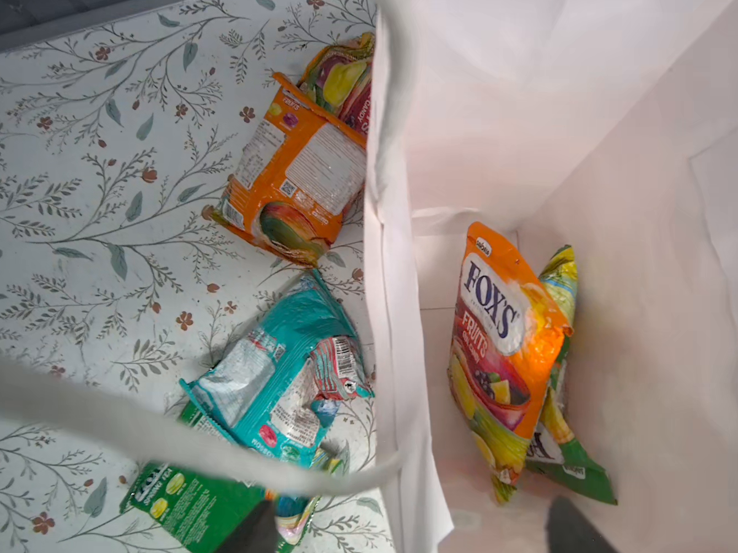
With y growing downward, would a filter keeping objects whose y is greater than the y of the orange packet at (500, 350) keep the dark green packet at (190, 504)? Yes
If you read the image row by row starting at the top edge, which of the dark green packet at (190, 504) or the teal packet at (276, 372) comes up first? The teal packet
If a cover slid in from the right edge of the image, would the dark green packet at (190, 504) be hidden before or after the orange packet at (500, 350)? After
